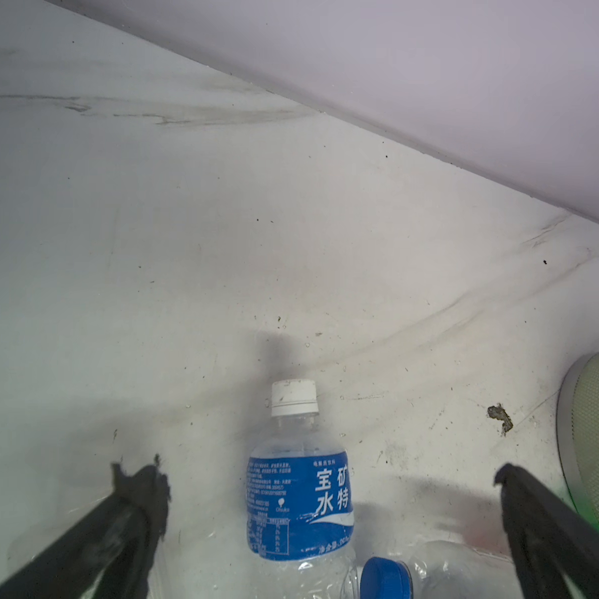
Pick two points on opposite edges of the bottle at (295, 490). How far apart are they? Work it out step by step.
Actual size ≈ 6.1 cm
Edges: (246, 493), (350, 487)
Size in pixels = √((350 - 246)² + (493 - 487)²) = 104 px
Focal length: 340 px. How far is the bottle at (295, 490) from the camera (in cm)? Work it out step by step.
Distance from the camera = focal length × actual size / size in pixels = 340 × 6.1 / 104 = 19.9 cm
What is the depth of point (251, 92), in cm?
32.9
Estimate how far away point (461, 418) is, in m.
0.308
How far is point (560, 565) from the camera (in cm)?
7.3
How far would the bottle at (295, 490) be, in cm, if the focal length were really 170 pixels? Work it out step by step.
Distance from the camera = focal length × actual size / size in pixels = 170 × 6.1 / 104 = 10.0 cm
